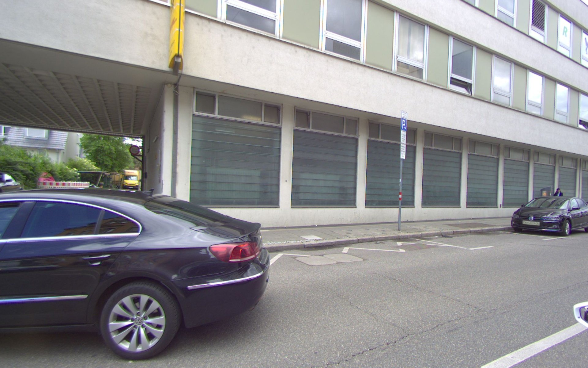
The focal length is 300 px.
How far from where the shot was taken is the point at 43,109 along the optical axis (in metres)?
12.9

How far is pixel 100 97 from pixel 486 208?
18.8 meters

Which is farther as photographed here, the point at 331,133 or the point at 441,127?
the point at 441,127

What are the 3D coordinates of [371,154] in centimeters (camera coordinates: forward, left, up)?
(1226, -303, 126)

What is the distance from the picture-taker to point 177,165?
867 centimetres

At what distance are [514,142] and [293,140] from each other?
14.2 m

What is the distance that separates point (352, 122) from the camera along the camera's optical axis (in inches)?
477

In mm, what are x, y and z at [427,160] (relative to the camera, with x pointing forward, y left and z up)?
(14158, -6137, 1155)

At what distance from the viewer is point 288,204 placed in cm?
1048

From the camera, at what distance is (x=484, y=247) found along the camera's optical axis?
26.6 ft

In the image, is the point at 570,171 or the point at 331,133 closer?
the point at 331,133

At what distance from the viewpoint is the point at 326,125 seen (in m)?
13.9

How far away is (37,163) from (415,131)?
2656cm

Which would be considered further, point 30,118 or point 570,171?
point 570,171

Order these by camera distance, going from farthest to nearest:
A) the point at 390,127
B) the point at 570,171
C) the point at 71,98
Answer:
1. the point at 570,171
2. the point at 390,127
3. the point at 71,98

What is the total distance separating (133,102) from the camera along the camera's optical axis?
1139cm

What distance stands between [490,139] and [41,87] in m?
20.0

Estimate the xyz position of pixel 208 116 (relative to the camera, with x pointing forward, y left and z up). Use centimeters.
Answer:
(915, 266, 201)

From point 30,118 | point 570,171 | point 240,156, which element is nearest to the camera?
point 240,156

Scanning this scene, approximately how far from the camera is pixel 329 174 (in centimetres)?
1165

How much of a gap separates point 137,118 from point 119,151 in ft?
110

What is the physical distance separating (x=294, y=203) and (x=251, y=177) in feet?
5.83

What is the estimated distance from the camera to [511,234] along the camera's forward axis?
1056 cm
